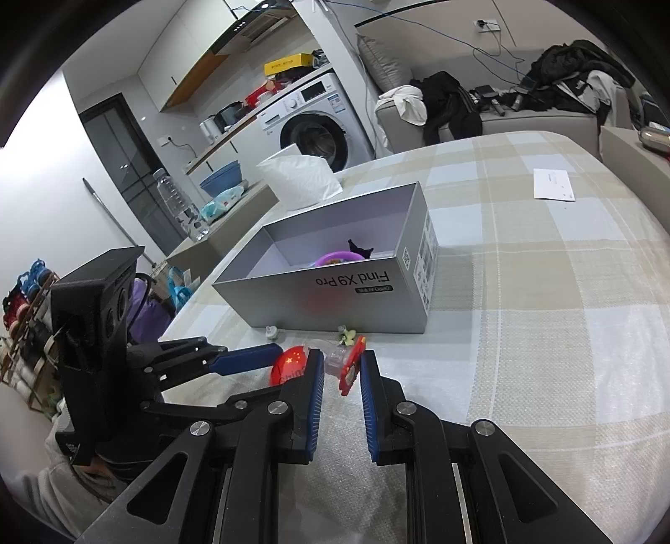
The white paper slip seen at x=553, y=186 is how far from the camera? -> Approximately 19.9 centimetres
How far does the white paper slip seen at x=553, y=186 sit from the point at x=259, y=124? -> Approximately 179.5 centimetres
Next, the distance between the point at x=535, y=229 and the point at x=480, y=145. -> Approximately 29.1 centimetres
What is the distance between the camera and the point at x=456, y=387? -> Approximately 12.5 centimetres
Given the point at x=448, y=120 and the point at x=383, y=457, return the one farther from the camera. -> The point at x=448, y=120
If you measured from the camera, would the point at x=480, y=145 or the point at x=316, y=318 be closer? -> The point at x=316, y=318
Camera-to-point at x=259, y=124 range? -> Approximately 143.5 centimetres
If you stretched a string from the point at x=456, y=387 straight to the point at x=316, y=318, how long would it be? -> Approximately 11.1 centimetres
